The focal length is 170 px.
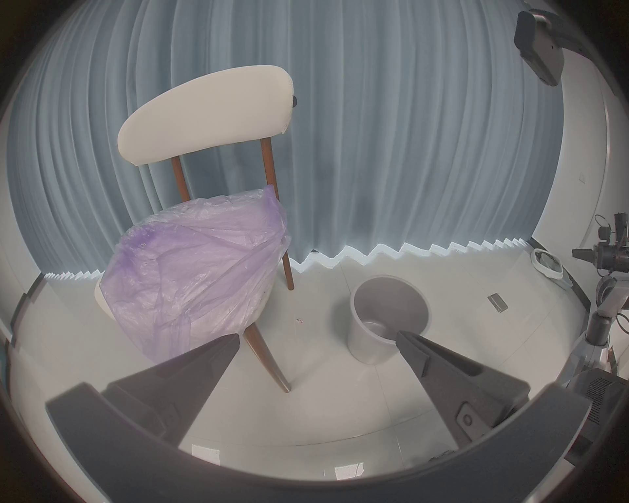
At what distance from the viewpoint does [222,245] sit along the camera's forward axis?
0.245 m

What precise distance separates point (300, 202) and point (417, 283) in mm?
701

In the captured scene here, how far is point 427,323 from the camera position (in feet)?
1.187

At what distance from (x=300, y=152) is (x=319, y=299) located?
613mm

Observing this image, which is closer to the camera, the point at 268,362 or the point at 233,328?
the point at 233,328

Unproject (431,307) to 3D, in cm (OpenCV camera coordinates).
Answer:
(53.4, 25.4, 65.9)

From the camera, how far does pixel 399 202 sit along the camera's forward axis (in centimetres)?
81.0

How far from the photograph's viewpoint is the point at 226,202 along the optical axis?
0.366 m

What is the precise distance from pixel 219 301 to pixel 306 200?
0.630m

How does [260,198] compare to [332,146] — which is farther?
[332,146]

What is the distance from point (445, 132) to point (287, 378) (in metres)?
1.210

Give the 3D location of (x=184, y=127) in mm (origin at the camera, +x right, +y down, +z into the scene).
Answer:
(-337, -322, 307)

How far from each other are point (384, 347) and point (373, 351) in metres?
0.056

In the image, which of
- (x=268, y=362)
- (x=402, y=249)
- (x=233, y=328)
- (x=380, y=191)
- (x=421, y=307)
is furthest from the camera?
(x=402, y=249)

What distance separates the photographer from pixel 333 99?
45.9 cm

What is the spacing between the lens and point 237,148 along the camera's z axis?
0.519 m

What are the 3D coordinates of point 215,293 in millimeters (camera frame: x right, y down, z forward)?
(-128, 54, 195)

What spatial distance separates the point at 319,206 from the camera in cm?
78.1

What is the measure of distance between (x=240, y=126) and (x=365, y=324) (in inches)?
29.49

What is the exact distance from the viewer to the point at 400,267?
88.1cm

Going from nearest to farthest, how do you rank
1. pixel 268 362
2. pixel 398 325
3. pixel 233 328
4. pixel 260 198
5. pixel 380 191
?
pixel 233 328
pixel 268 362
pixel 260 198
pixel 398 325
pixel 380 191

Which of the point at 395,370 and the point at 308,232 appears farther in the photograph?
the point at 308,232

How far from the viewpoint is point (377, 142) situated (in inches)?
23.04
